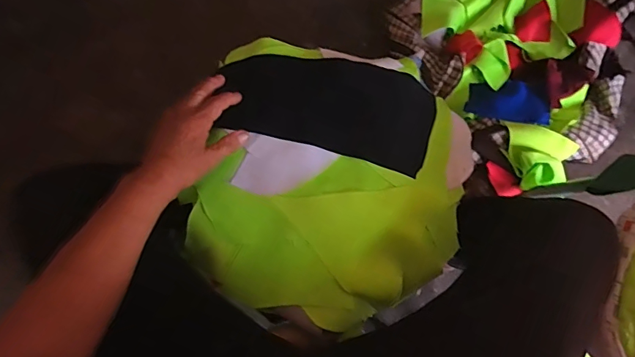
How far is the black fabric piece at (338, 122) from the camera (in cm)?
57.4
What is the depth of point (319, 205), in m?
0.522
